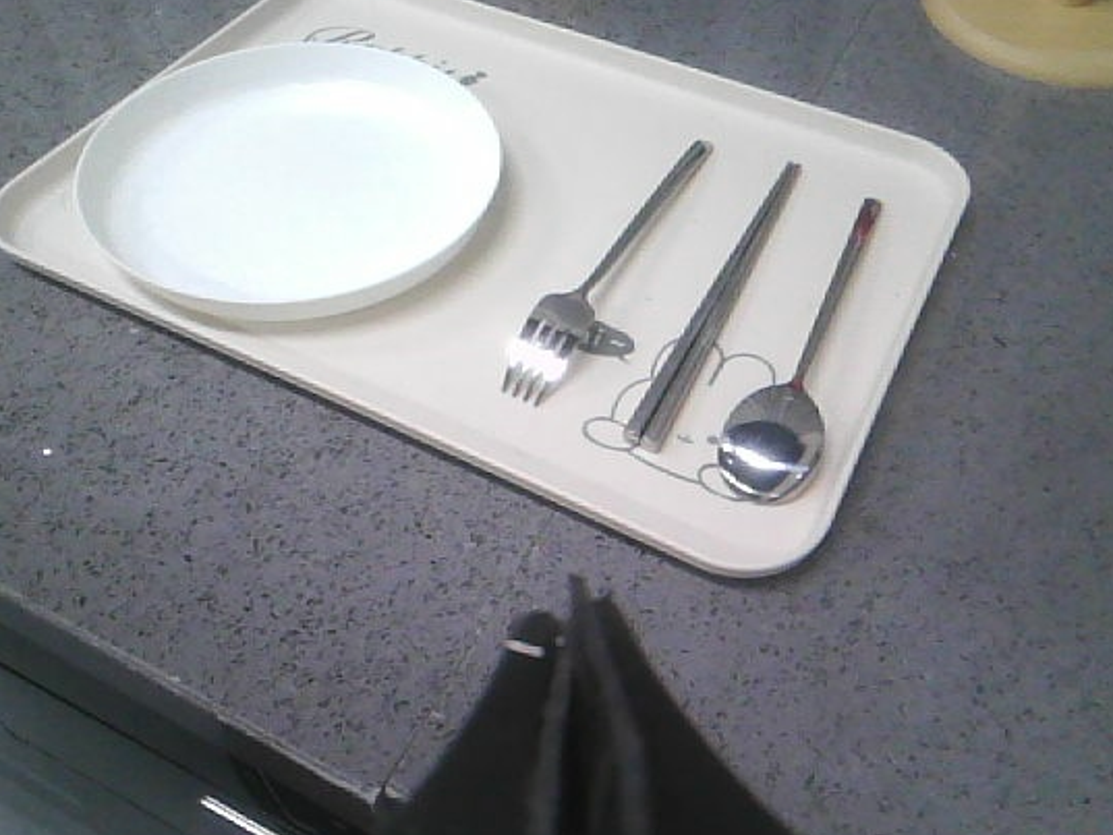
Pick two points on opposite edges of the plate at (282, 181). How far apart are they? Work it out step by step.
Physical size ≈ 18.3 cm
Opposite edges: (75, 182), (496, 182)
Size in pixels = 496 - 75 = 421 px
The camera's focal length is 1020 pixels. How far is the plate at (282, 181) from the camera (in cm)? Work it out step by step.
Depth = focal length × physical size / size in pixels = 1020 × 18.3 / 421 = 44.3 cm
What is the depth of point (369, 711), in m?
0.316
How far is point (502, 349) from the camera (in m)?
0.414
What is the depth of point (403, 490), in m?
0.370
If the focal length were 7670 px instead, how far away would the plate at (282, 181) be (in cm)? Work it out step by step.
Depth = focal length × physical size / size in pixels = 7670 × 18.3 / 421 = 333.4 cm
